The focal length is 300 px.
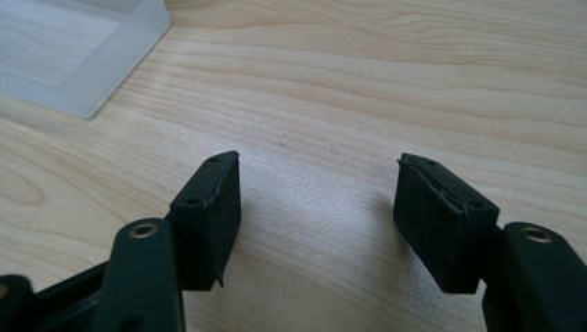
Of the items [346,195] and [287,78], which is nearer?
[346,195]

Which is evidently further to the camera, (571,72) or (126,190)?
(571,72)

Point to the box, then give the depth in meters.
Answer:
[69,56], 0.145 meters

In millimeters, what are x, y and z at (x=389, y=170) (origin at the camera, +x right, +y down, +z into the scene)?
(37, 2, 115)

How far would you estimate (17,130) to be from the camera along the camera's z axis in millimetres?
123

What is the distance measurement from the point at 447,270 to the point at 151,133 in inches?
4.51

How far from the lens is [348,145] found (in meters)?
0.121

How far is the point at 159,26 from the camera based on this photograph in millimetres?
149

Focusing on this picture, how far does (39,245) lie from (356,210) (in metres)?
0.109

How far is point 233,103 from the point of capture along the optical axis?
5.17 inches

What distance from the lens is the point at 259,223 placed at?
105mm

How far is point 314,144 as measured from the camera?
121 millimetres

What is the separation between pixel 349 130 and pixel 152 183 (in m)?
0.079

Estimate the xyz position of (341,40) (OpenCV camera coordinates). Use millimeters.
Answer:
(24, -63, 152)

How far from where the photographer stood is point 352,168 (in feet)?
0.380

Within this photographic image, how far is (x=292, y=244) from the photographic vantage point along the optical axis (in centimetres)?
10.1

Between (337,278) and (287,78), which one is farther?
(287,78)

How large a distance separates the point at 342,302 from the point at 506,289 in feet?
0.149
